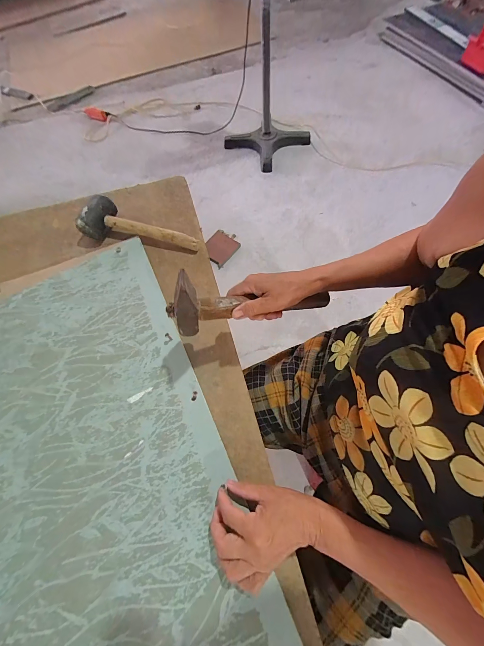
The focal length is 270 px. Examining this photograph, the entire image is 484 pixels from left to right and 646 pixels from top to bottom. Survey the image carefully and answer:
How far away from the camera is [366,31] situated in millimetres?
1883

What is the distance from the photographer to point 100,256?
539 mm

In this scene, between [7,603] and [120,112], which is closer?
[7,603]

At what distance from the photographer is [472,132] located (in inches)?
50.33

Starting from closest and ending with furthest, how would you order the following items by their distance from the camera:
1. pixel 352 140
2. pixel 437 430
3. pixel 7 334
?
1. pixel 437 430
2. pixel 7 334
3. pixel 352 140

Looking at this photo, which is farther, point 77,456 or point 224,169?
point 224,169

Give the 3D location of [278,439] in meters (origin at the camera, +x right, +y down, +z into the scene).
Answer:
(0.064, 0.200, 0.461)

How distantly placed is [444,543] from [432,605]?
4.08 inches

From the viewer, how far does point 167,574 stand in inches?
12.92

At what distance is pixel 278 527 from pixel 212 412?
0.170 metres

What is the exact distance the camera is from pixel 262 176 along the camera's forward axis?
1396mm

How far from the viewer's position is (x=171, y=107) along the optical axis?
5.513 ft

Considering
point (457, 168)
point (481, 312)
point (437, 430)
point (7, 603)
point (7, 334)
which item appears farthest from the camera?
point (457, 168)

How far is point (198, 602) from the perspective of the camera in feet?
1.036

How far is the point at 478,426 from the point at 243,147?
1.674m

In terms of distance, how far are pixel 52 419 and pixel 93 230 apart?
360 mm

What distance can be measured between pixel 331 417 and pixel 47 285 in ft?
1.792

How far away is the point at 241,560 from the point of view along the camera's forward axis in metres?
0.307

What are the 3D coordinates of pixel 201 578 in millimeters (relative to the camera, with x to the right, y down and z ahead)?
(-48, 307, 326)

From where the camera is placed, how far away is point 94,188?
1.409 metres

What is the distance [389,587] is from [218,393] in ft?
0.970

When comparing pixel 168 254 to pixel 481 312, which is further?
pixel 168 254

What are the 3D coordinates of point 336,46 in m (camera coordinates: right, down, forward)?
(0.694, -2.019, 1.893)
